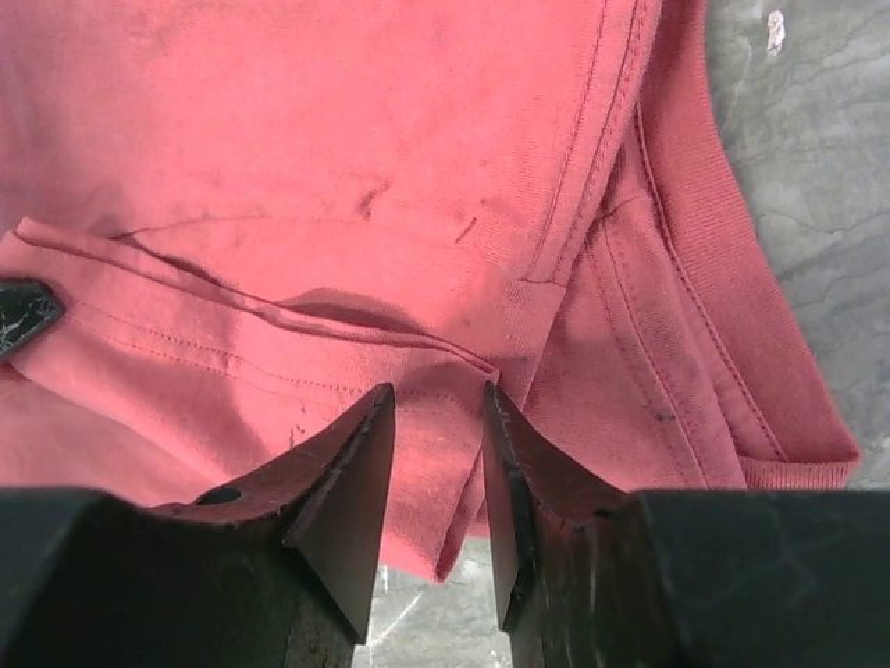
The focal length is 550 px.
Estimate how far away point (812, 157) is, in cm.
12.6
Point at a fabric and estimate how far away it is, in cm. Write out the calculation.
Pixel: (282, 205)
Edges: (54, 290), (778, 290)
Size in pixels = 778 − 54 = 724 px
Actual size ≈ 21.4 cm
Depth = focal length × actual size ÷ size in pixels = 550 × 21.4 ÷ 724 = 16.3 cm
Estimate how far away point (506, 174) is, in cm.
13.3
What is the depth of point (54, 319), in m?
0.178
